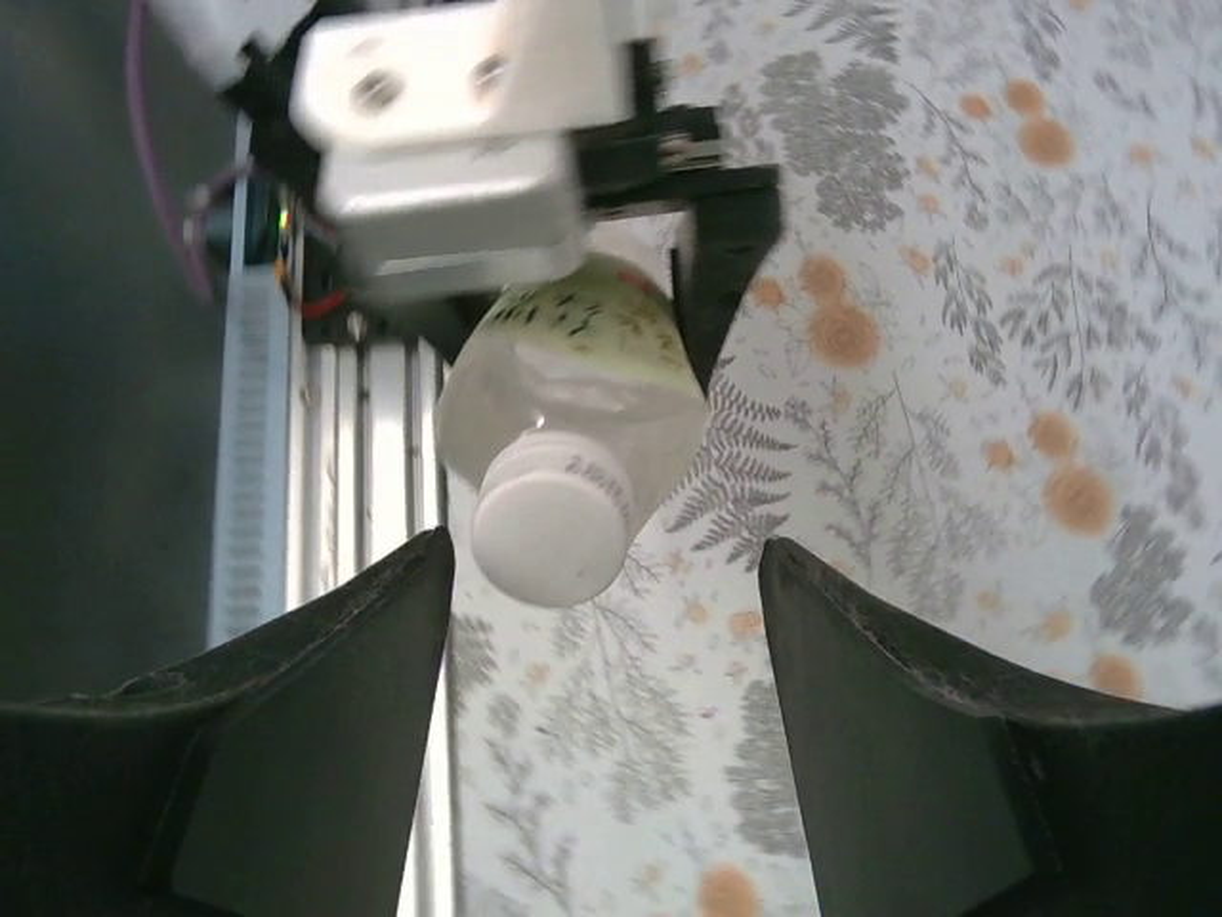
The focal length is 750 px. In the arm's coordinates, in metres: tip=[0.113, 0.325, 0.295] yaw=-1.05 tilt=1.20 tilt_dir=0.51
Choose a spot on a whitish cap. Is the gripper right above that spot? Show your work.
Whitish cap: pixel (550, 532)
Spot straight below the gripper: (605, 552)
Gap right in the picture ≈ -0.011 m
Gap up in the picture ≈ 0.002 m
Picture right, in the arm's axes = (cos(yaw), sin(yaw)) = (cos(-1.05), sin(-1.05)) = (0.498, -0.867)
Picture up, in the arm's axes = (-sin(yaw), cos(yaw)) = (0.867, 0.498)
Move = gap right · picture right + gap up · picture up = -0.011 · (0.498, -0.867) + 0.002 · (0.867, 0.498) = (-0.004, 0.011) m
New position = tip + move = (0.113, 0.325) + (-0.004, 0.011) = (0.109, 0.336) m
Distance to move = √((-0.004)² + 0.011²) = 0.012 m
Lined up (within 0.02 m)? 0.012 < 0.02, so yes
